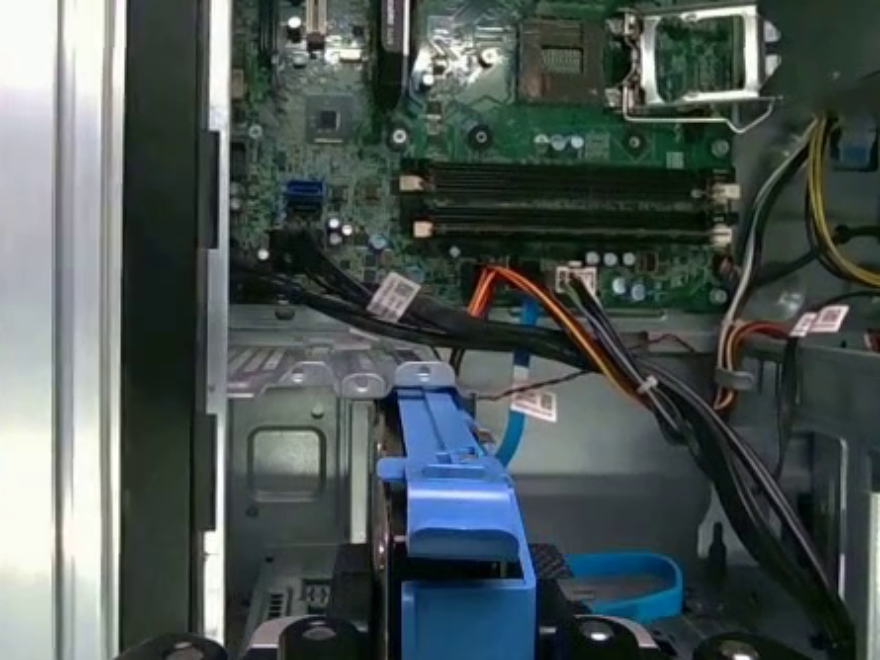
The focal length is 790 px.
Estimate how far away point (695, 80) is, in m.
0.380
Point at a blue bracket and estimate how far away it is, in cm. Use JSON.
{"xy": [469, 629], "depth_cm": 11.6}
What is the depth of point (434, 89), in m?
0.371
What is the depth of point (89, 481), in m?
0.375
